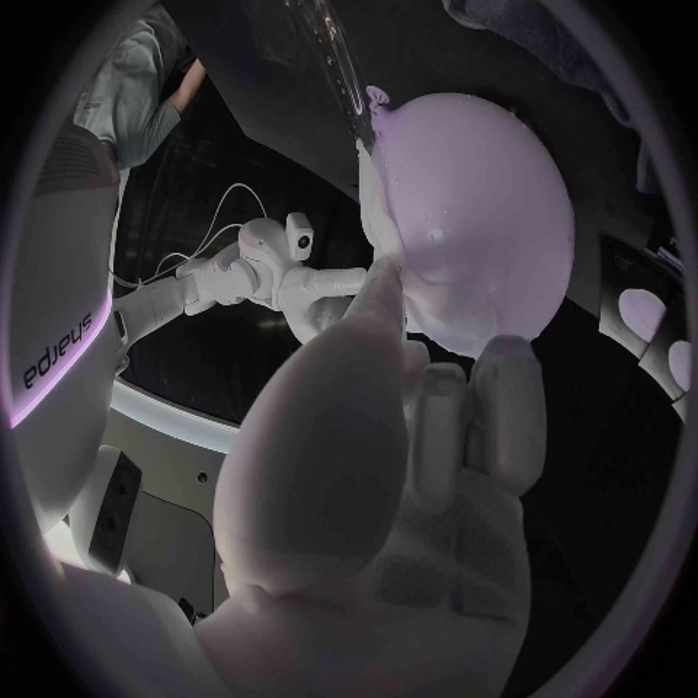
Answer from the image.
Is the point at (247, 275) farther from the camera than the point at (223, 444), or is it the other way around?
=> The point at (223, 444).
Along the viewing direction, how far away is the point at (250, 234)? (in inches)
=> The depth is 9.7 in.
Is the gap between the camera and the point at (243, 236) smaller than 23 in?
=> yes
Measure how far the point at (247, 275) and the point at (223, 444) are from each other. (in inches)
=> ~55.2 in
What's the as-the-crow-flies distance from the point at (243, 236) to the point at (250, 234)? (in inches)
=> Close to 0.5 in.
